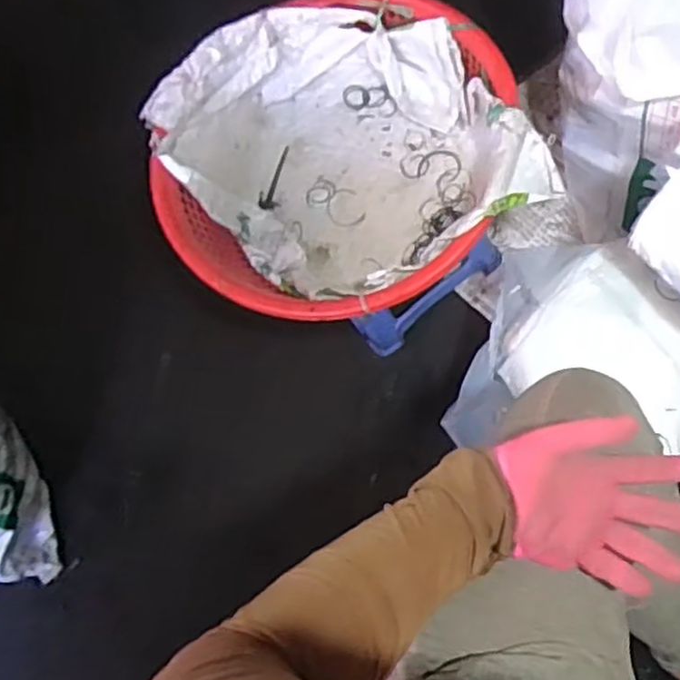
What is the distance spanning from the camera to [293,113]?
1.14m

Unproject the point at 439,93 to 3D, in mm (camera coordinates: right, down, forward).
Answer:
(156, -372, 1062)

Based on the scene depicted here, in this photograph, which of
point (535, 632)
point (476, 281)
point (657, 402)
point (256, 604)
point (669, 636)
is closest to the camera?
point (256, 604)

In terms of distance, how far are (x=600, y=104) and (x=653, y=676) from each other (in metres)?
0.87

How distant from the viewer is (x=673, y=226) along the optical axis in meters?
0.73

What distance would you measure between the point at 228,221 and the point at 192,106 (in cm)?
16.0

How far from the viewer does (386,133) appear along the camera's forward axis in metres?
1.11

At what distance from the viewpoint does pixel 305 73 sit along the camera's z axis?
111.1 centimetres

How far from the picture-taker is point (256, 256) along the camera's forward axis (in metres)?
1.11

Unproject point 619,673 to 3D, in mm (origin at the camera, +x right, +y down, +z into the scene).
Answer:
(202, 241, 488)

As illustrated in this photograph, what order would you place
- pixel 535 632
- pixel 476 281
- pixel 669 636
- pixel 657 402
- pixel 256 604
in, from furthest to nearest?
pixel 476 281
pixel 657 402
pixel 669 636
pixel 535 632
pixel 256 604

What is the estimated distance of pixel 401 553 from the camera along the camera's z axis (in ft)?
1.48

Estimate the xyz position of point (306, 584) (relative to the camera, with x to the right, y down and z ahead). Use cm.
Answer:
(-1.4, 13.9, 43.1)

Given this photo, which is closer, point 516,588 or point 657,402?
point 516,588

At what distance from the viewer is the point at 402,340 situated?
125.4 centimetres

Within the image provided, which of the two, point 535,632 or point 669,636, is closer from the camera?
point 535,632

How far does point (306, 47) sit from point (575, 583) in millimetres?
870

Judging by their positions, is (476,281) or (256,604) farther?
(476,281)

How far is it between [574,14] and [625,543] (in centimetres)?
73.6

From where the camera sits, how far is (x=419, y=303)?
1.22m

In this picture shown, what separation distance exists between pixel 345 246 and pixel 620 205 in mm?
449

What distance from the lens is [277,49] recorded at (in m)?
1.07

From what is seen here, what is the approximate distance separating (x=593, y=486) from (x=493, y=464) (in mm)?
76
